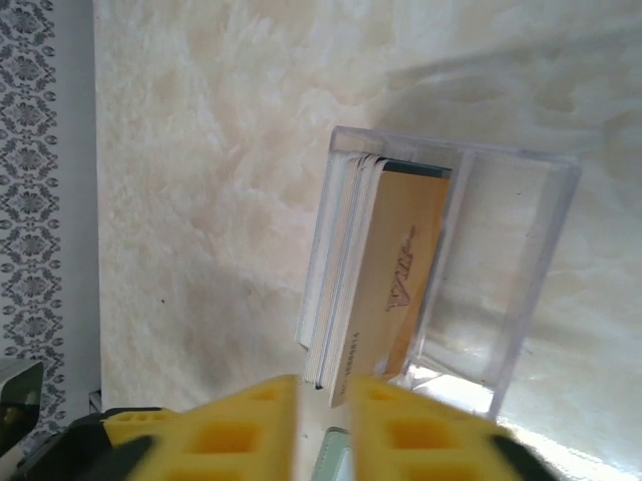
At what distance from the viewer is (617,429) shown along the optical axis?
141mm

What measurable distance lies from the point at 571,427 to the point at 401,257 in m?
0.094

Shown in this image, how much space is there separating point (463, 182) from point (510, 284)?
4.8 cm

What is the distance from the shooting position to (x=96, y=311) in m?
0.618

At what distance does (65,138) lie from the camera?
561mm

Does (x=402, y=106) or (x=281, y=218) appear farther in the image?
(x=281, y=218)

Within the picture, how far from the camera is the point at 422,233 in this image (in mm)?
153

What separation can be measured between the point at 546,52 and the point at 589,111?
0.029 metres

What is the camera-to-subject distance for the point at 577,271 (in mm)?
147

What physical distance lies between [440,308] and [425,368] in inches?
1.28

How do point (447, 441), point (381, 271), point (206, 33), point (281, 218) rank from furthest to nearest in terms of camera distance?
point (206, 33)
point (281, 218)
point (381, 271)
point (447, 441)

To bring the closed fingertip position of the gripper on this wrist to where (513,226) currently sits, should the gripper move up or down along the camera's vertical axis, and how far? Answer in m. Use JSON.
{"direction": "up", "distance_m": 0.043}

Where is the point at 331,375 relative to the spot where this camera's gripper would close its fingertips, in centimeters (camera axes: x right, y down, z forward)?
(0.3, 1.2, 4.9)

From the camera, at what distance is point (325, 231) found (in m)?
0.148

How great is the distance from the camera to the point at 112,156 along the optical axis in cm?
49.6

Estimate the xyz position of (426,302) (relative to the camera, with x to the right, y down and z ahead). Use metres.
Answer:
(0.052, 0.028, 0.192)

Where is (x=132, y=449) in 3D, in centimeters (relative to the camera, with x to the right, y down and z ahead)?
(-2.9, 3.2, 6.0)

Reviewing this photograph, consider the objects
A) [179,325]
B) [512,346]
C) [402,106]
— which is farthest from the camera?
[179,325]

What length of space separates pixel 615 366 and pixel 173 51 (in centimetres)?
40.1

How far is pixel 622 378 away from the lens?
0.456 feet

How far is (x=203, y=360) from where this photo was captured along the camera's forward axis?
35.7cm

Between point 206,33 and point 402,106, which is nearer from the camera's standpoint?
point 402,106

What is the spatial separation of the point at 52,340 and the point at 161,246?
32.4 centimetres

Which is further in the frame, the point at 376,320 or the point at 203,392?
the point at 203,392

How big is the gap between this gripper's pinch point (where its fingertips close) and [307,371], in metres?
0.059

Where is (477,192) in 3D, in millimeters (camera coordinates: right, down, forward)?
(68, -23, 172)

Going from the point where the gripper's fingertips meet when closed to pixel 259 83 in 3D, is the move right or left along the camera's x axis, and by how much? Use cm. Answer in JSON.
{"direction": "left", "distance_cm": 4.4}
